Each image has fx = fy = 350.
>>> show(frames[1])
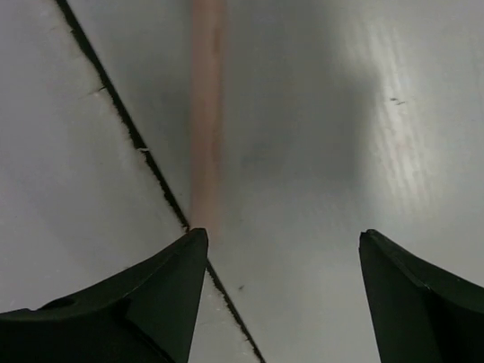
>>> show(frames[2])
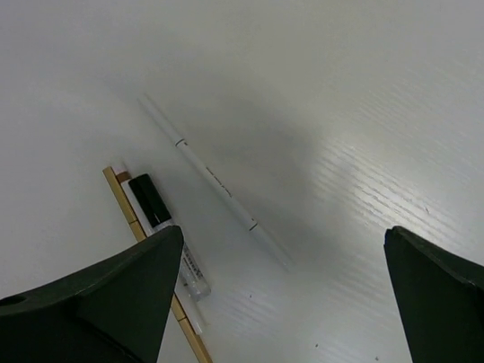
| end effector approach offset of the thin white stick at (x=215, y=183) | 0.072 m |
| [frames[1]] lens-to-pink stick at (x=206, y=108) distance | 0.172 m |
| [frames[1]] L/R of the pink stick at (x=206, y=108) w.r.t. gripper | Left |
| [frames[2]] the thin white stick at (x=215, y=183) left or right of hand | Left |
